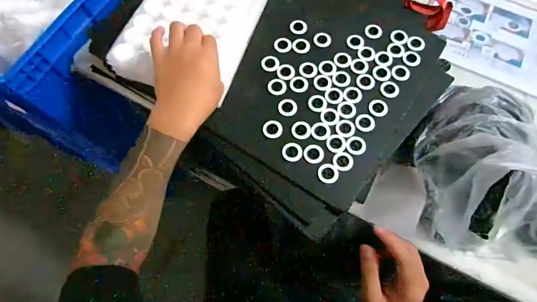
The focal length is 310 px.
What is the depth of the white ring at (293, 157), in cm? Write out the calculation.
Edges: (281, 152), (302, 152)
Real span ~ 3.0 cm
Span in the image = 302 - 281 = 21 px
Distance = focal length * real span / span in the image = 310 * 3.0 / 21 = 44.3 cm
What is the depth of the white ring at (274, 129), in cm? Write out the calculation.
Edges: (262, 129), (282, 129)
Real span ~ 3.1 cm
Span in the image = 282 - 262 = 20 px
Distance = focal length * real span / span in the image = 310 * 3.1 / 20 = 48.0 cm
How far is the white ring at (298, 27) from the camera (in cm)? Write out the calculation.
Edges: (289, 27), (307, 27)
Real span ~ 3.1 cm
Span in the image = 307 - 289 = 18 px
Distance = focal length * real span / span in the image = 310 * 3.1 / 18 = 53.4 cm
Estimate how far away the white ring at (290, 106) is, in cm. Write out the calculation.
Edges: (277, 107), (297, 107)
Real span ~ 3.0 cm
Span in the image = 297 - 277 = 20 px
Distance = focal length * real span / span in the image = 310 * 3.0 / 20 = 46.5 cm
